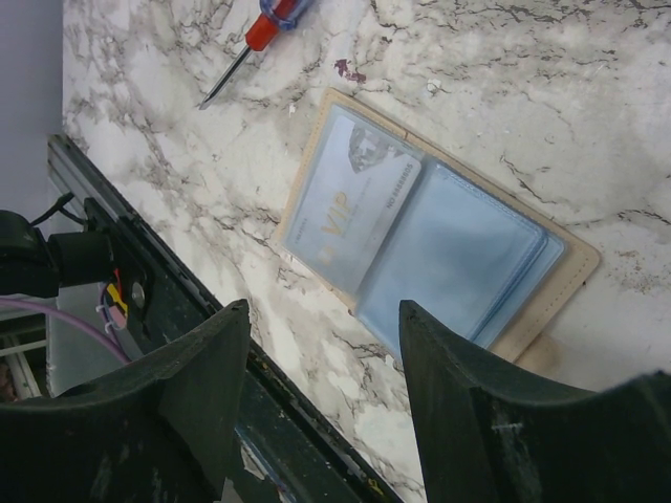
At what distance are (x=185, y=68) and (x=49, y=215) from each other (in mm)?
258

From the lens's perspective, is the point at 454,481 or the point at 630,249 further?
the point at 630,249

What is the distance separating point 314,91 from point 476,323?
161 mm

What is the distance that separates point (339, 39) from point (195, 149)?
0.173 meters

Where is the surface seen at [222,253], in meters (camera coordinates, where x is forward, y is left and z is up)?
(0.338, 0.096, 0.001)

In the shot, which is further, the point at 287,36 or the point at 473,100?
the point at 287,36

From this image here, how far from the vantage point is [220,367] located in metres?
0.110

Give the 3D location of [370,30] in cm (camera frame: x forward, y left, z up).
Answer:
(21.2, -1.7, 11.6)

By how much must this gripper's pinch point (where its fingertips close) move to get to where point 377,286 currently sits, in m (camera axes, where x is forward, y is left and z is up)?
(0.072, -0.027, 0.002)

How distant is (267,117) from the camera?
0.277 metres

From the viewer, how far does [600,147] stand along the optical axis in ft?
0.494

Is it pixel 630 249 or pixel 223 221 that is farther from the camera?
pixel 223 221

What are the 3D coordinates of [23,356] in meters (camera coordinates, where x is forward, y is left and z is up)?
(2.282, 1.773, -0.576)

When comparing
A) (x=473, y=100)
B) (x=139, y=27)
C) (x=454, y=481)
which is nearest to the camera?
(x=454, y=481)

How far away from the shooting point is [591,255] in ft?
0.514

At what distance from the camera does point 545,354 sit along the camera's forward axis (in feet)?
0.569

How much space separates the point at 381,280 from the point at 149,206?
1.010ft

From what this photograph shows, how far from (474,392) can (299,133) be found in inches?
8.71

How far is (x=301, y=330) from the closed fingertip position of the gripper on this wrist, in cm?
13.9

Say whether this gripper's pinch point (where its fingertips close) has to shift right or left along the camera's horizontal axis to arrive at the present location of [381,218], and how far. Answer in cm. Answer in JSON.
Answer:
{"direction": "right", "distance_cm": 2.8}

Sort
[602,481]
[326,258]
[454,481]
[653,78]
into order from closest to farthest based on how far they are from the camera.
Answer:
[602,481] < [454,481] < [653,78] < [326,258]

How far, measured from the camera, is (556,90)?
15.8 cm

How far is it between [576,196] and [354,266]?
0.113 meters

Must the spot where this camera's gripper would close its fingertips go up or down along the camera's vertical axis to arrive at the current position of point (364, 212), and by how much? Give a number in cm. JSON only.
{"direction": "up", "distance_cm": 4.2}

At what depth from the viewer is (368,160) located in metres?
0.210

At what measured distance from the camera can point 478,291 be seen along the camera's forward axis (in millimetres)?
181

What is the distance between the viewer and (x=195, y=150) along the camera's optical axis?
34.7cm
